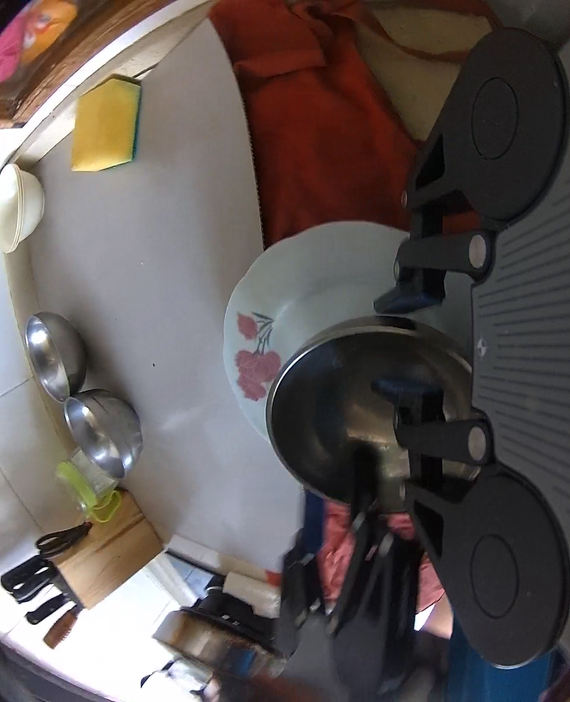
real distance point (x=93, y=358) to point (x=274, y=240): 30 cm
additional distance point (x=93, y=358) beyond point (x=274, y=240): 15 cm
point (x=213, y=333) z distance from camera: 25 cm
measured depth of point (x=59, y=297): 34 cm
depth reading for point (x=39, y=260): 34 cm
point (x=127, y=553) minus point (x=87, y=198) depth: 17 cm
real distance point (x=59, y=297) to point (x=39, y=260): 8 cm
